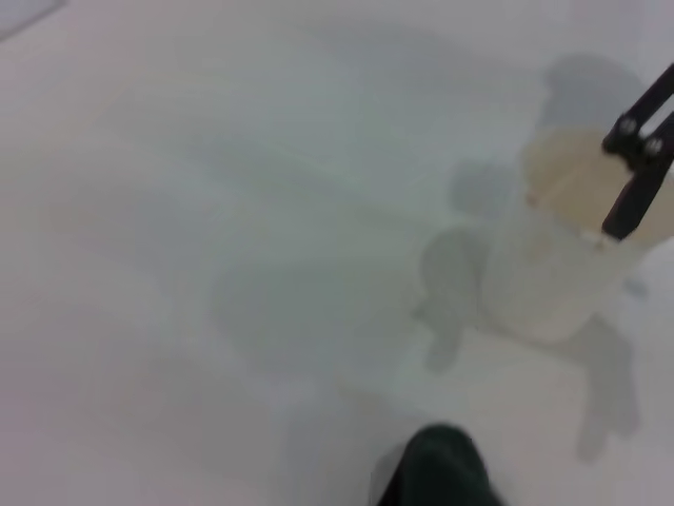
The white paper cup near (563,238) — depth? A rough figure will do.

25 cm

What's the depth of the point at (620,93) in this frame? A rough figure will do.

48 cm

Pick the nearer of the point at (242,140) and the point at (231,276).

the point at (231,276)

